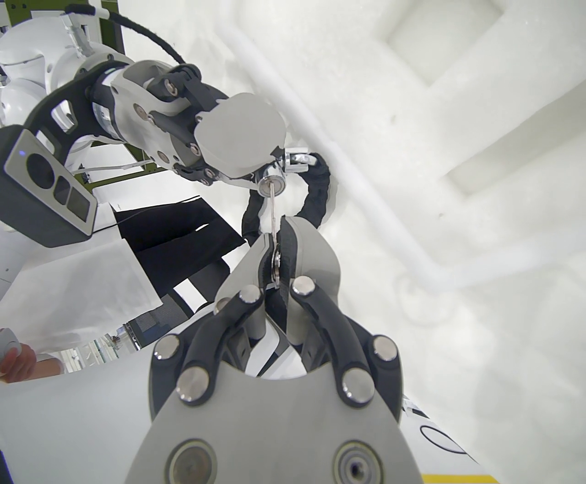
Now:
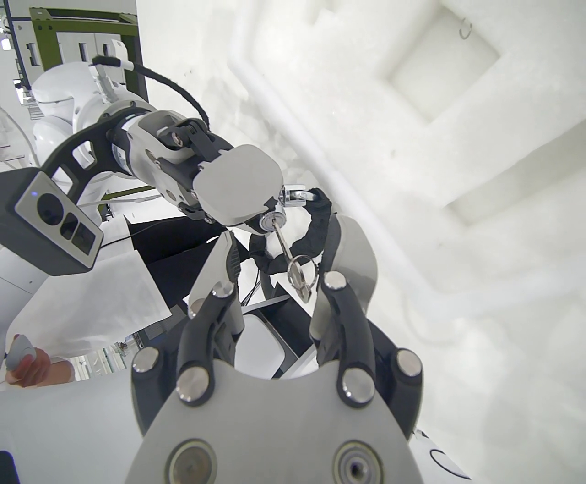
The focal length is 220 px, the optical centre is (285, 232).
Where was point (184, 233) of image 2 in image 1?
[172, 221]
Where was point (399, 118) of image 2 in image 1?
[399, 82]
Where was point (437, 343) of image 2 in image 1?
[432, 318]
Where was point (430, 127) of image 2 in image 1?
[431, 90]
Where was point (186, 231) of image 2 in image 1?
[173, 219]
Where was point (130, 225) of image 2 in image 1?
[115, 213]
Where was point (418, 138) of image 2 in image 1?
[418, 102]
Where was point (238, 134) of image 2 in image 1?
hidden
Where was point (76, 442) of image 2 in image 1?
[67, 434]
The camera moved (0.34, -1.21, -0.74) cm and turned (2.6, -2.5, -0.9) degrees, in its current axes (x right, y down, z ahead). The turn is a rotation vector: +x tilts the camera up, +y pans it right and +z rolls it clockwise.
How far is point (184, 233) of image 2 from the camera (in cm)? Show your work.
Match in image 1: (172, 221)
Lens distortion: small
With the camera's turn undone = (172, 221) rotated by (-2.6, 2.5, 0.9) degrees = (184, 229)
Shift in y = 229 - 233 = -4 px, too small to triangulate
Depth by eye ≈ 74.6 cm
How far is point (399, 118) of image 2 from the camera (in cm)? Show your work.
Match in image 1: (399, 82)
Lens distortion: too large to triangulate
Depth by eye ≈ 13.8 cm
